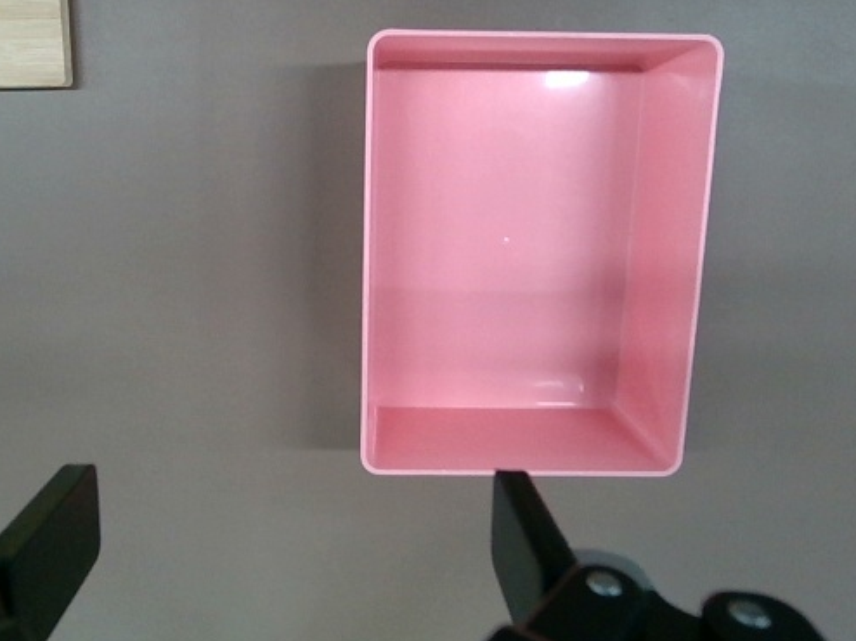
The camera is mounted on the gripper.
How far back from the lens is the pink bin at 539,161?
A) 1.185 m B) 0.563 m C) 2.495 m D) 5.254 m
B
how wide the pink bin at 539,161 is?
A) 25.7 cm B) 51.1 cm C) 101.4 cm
A
